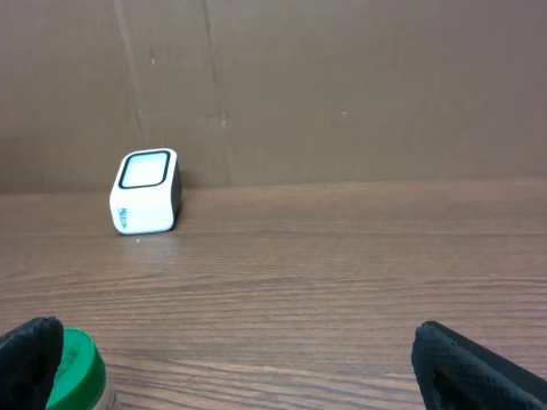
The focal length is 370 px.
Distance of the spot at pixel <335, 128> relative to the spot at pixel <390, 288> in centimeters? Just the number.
29.0
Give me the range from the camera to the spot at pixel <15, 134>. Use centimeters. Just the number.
66.6
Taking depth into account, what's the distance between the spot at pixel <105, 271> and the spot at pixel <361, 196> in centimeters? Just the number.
38.0
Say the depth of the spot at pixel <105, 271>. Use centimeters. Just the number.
44.4
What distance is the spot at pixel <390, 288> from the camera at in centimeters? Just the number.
38.5
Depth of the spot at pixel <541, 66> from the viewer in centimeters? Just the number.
52.1
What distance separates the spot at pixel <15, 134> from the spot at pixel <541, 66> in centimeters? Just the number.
86.6
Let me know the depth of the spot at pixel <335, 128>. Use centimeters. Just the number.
58.9
